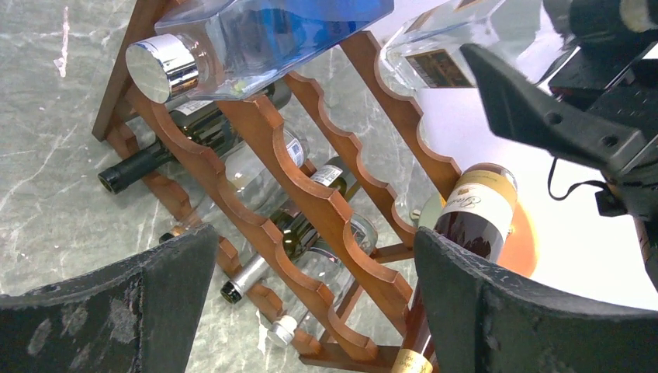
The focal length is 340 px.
Q1. Considering only the pale silver cap located at (163, 70) and the black cap located at (231, 294), is the pale silver cap located at (163, 70) in the background or the foreground?
A1. The foreground

Q2. At a constant speed, which of the black cap located at (231, 294) or the pale silver cap located at (163, 70) would the camera reach sooner if heading straight for it?
A2. The pale silver cap

Q3. Would pulling the pale silver cap located at (163, 70) to the right bring it closer to the centre of the photo?
A3. Yes

